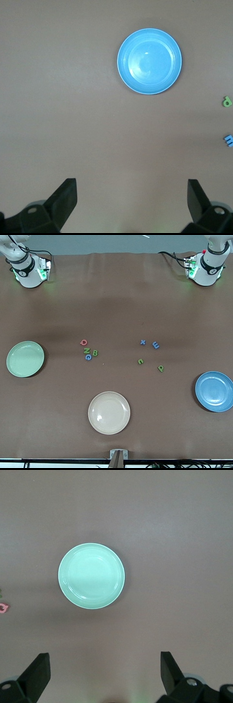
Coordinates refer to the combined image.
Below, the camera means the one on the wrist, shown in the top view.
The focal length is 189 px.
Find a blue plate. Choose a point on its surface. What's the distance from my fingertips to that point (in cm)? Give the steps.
Where the fingertips would meet: pixel (132, 189), depth ≈ 16.4 cm
Blue plate: pixel (150, 61), depth ≈ 59.8 cm
Ahead = object depth - fingertip depth = 59.8 - 16.4 = 43.4 cm
Right of the fingertips ≈ 3.1 cm
Down from the fingertips ≈ -24.4 cm
Straight-line distance = √(ahead² + right² + down²) = √(43.4² + 3.1² + (-24.4)²) = 49.9 cm
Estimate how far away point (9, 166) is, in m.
0.680
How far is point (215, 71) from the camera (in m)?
0.599
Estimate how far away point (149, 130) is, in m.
0.637
